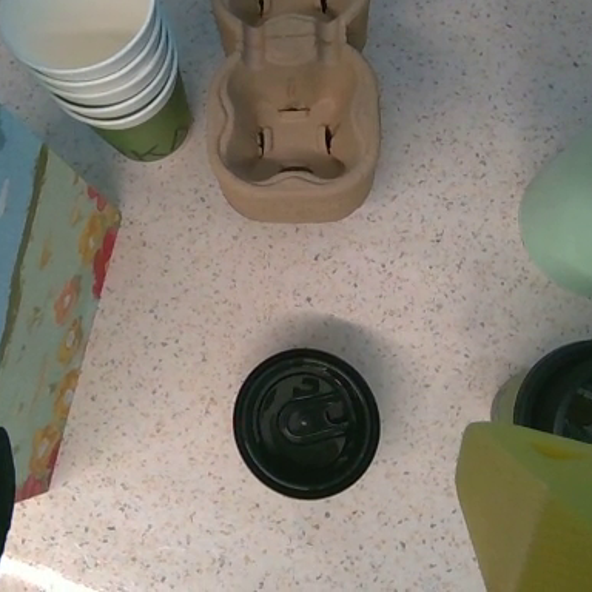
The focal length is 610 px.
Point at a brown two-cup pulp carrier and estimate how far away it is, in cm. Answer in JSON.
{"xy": [293, 125], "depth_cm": 41.0}
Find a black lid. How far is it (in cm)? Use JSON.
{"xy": [307, 426], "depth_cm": 38.8}
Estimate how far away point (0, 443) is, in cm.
9.0
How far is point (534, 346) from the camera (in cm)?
40.8
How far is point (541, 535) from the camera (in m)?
0.07
